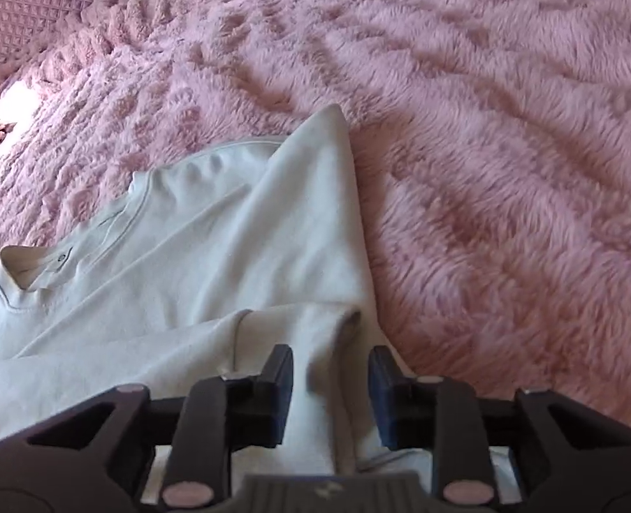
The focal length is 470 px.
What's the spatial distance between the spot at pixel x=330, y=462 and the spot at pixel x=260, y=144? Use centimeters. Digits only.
25.3
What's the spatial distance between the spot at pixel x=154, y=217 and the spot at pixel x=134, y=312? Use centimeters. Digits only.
8.9
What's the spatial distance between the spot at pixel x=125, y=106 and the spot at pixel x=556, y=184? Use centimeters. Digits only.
63.1
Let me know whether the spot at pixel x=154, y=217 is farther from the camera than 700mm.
No
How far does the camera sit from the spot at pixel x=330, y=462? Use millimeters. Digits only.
132
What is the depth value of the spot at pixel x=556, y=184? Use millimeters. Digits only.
198
